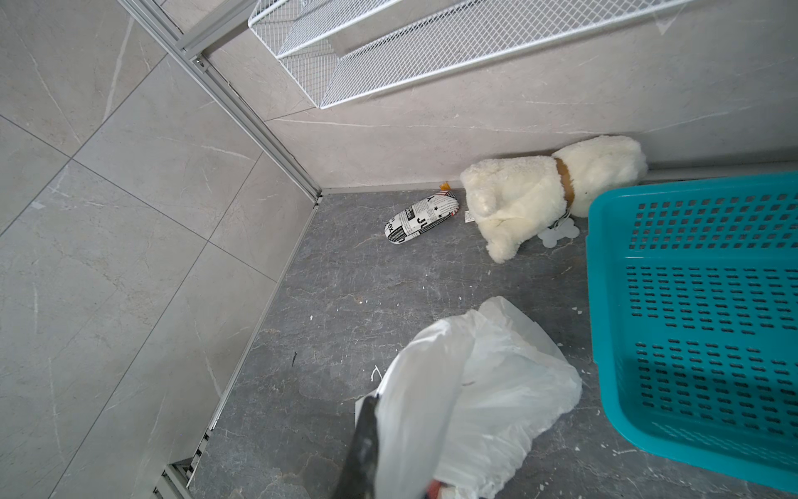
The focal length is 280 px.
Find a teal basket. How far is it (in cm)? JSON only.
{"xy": [694, 246], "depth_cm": 35.1}
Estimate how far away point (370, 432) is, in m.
0.075
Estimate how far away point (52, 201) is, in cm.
44.6
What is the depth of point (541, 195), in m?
0.407
